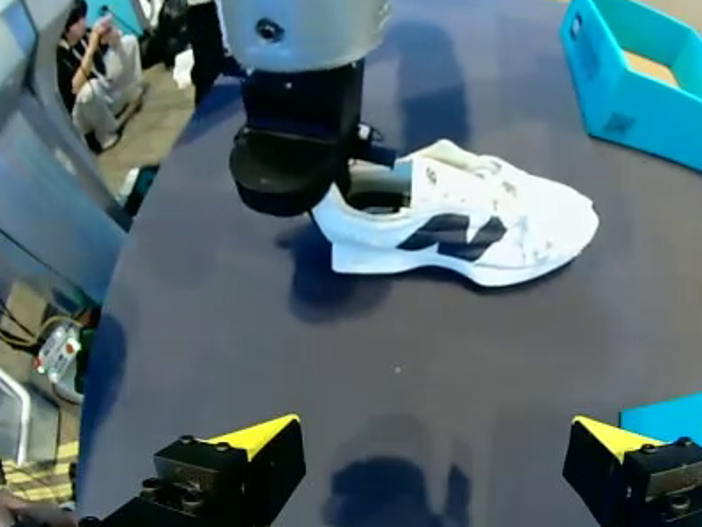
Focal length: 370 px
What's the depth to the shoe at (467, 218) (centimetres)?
31.6
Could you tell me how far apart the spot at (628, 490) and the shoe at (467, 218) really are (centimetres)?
27.9
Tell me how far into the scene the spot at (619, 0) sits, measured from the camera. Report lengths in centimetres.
47.9
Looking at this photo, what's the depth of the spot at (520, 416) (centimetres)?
31.4
